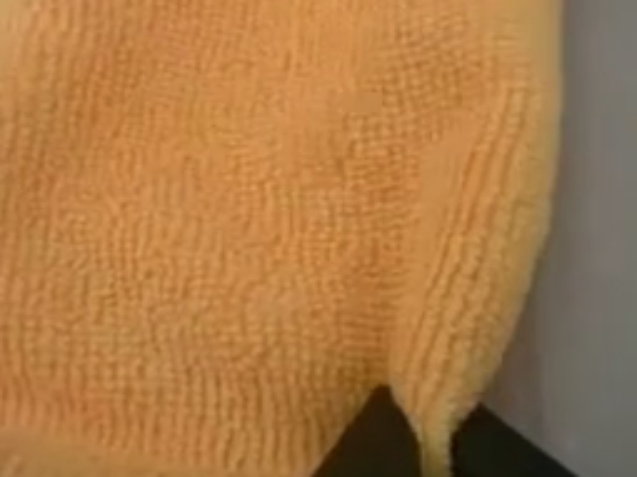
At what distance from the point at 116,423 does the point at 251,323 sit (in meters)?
0.023

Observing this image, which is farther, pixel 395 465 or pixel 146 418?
pixel 146 418

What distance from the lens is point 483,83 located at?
121 millimetres

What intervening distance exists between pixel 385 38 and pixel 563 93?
1.14 inches

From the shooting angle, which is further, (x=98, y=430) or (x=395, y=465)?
(x=98, y=430)

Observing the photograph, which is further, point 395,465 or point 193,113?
point 193,113

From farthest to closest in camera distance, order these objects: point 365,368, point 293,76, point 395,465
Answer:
point 293,76
point 365,368
point 395,465

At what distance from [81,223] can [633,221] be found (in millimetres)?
82

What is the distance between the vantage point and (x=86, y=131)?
0.429 ft

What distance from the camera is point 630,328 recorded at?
0.110 meters

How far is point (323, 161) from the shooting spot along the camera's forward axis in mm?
122

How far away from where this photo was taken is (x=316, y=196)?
12.0 cm

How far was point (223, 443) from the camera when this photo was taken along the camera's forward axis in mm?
109

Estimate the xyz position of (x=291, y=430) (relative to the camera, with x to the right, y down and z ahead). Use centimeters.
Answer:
(-0.4, 2.6, 10.8)

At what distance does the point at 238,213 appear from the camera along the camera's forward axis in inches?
4.78

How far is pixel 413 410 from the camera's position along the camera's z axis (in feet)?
0.315

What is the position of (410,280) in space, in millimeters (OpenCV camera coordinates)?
(13, 6, 110)

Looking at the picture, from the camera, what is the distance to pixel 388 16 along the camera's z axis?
0.128m

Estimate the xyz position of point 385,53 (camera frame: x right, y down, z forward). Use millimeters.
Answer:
(10, -28, 126)

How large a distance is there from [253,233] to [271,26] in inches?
1.49

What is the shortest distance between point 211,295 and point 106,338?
0.016 metres

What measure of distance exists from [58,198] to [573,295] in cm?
7.9

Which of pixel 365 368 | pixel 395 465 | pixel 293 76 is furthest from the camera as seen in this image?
pixel 293 76
